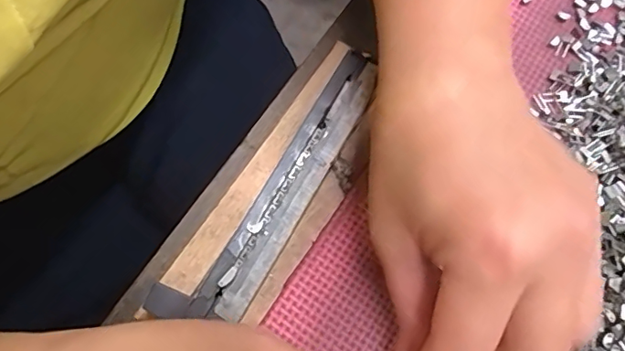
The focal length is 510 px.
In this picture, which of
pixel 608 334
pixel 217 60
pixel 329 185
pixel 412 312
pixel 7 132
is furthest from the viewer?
pixel 217 60

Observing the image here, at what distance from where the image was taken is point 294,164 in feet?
0.776

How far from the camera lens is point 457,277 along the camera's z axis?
157 mm

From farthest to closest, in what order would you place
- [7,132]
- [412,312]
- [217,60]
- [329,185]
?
[217,60] > [7,132] > [329,185] > [412,312]

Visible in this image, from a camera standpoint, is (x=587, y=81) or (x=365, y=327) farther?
(x=587, y=81)

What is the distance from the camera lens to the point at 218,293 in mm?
219

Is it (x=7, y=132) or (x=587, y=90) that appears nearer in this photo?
(x=587, y=90)

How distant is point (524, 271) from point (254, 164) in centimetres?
15.2

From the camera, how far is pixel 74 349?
17.1 centimetres

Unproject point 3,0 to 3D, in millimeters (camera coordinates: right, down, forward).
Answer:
(-107, -60, 177)

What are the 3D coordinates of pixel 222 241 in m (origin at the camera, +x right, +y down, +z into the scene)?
(-0.044, 0.033, 0.252)

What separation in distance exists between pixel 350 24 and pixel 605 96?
0.138m

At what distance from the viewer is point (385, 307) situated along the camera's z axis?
23.8 cm

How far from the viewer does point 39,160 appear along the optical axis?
334 mm

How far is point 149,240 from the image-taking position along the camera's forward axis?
1.434ft

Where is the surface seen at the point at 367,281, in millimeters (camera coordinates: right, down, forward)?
(26, 50, 240)

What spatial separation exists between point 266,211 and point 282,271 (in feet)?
0.127

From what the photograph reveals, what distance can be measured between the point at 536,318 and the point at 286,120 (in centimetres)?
15.8

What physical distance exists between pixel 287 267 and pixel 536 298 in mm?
128

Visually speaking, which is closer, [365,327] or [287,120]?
[365,327]

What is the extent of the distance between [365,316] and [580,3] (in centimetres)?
20.5

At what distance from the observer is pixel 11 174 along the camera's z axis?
329mm

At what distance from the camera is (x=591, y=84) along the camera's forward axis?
0.267 meters
